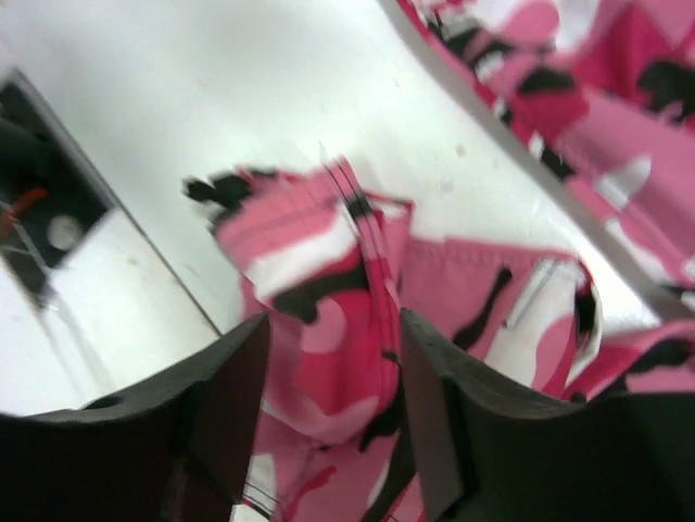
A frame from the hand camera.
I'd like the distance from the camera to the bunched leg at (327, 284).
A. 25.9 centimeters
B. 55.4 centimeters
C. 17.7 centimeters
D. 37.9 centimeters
A
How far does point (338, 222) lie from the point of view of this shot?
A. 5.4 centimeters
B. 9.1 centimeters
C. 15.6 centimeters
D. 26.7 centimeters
D
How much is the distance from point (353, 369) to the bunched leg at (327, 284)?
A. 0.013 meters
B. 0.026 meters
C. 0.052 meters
C
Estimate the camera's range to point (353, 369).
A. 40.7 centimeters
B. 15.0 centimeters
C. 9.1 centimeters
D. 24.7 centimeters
D
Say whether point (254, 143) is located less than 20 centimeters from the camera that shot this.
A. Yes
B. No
B
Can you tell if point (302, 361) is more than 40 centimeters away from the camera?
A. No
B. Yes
A
